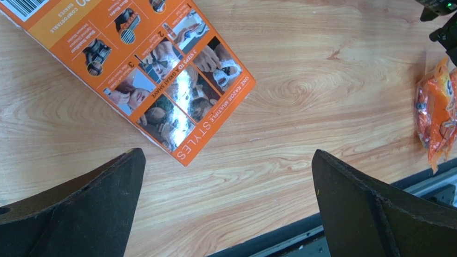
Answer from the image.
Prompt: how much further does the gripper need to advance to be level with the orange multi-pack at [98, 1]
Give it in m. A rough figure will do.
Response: Around 0.10 metres forward.

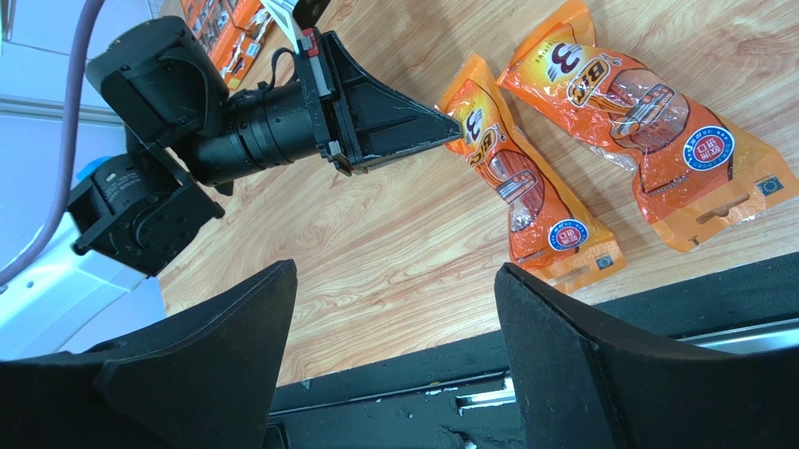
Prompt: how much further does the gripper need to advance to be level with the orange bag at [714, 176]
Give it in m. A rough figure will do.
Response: Around 0.08 metres forward.

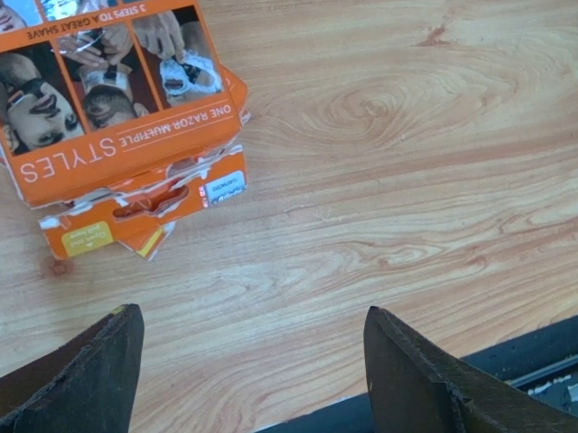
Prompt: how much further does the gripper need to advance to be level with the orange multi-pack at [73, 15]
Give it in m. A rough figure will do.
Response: Around 0.14 metres forward.

